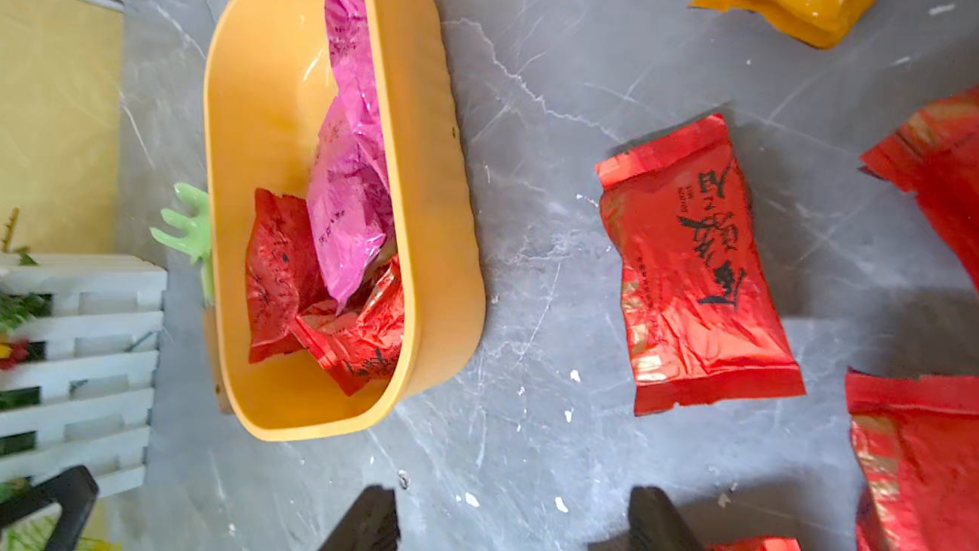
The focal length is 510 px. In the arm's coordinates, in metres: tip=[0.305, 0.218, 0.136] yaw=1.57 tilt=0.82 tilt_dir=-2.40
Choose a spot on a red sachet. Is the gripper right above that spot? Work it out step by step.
Red sachet: at (710, 351)
Spot straight below the gripper: (673, 410)
Gap right in the image ≈ 0.012 m
Gap up in the image ≈ 0.019 m
Image right, in the arm's axes = (cos(yaw), sin(yaw)) = (cos(1.57), sin(1.57)) = (0.001, 1.000)
Image up, in the arm's axes = (-sin(yaw), cos(yaw)) = (-1.000, 0.001)
Move = gap right * image right + gap up * image up = 0.012 * (0.001, 1.000) + 0.019 * (-1.000, 0.001) = (-0.019, 0.012) m
New position = tip + move = (0.305, 0.218) + (-0.019, 0.012) = (0.286, 0.230) m
Distance to move = sqrt((-0.019)^2 + 0.012^2) = 0.022 m
Lined up (within 0.02 m)? 0.022 >= 0.02, so no
